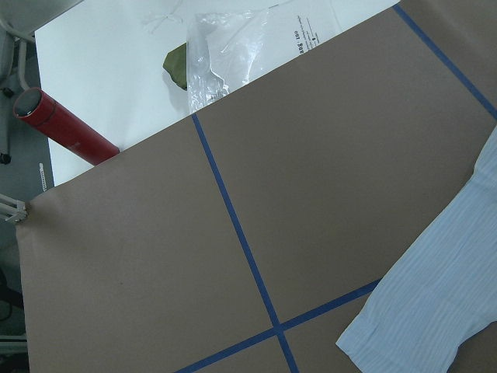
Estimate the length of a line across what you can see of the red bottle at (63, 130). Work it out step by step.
Real size ≈ 6.0 cm
Endpoints: (56, 141), (75, 115)
Apparent size = √((75 − 56)² + (141 − 115)²) = 32 px
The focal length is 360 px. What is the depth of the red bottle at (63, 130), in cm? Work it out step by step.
Distance from the camera = focal length × real size ÷ apparent size = 360 × 6.0 ÷ 32 = 67.5 cm
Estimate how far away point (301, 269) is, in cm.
50.5
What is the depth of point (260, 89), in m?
0.64
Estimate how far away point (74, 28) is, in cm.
105.3
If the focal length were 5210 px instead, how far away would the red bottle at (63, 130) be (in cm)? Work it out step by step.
Distance from the camera = focal length × real size ÷ apparent size = 5210 × 6.0 ÷ 32 = 976.9 cm
